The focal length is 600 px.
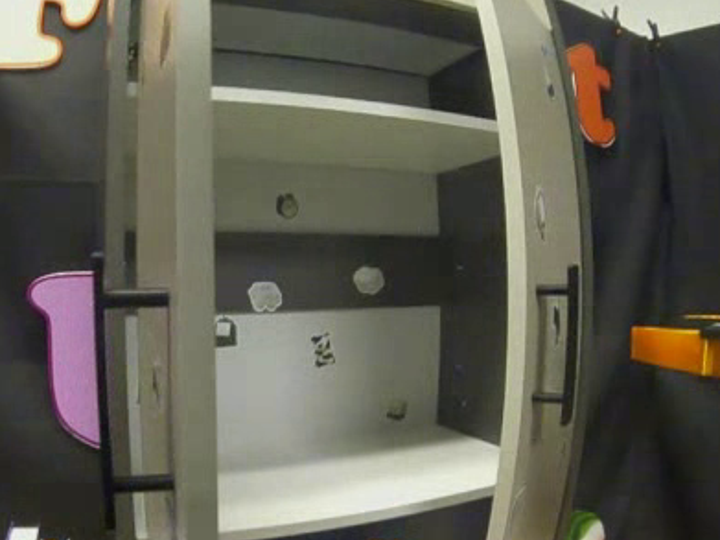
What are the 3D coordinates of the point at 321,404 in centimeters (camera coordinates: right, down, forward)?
(-4.8, 20.7, 78.3)

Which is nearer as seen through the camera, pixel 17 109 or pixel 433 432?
pixel 17 109

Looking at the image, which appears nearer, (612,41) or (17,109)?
(17,109)

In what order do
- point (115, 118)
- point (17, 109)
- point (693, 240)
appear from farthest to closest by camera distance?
1. point (693, 240)
2. point (17, 109)
3. point (115, 118)

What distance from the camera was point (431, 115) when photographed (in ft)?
1.969

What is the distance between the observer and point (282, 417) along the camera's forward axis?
75.4 centimetres

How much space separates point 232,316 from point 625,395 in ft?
3.253

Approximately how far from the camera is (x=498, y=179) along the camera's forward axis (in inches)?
30.10

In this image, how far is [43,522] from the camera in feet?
2.182

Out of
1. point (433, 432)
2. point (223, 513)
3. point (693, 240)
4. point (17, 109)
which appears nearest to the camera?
point (223, 513)

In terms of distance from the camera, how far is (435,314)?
880 millimetres

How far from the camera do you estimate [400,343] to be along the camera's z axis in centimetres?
84.8

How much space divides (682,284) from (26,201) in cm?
134.4

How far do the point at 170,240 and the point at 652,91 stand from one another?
1472 millimetres

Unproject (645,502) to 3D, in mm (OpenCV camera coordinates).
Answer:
(745, 615, 1239)

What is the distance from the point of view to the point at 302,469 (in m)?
0.659

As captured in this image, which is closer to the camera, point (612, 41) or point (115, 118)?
point (115, 118)

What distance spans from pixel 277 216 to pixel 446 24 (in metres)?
0.354

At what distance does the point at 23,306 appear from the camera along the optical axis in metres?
0.670

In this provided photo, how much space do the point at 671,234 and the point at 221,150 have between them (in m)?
1.110

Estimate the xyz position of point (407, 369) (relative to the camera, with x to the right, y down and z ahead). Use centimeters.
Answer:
(7.4, 16.3, 85.4)

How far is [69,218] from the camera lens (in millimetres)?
697

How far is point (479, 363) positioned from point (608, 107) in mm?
848
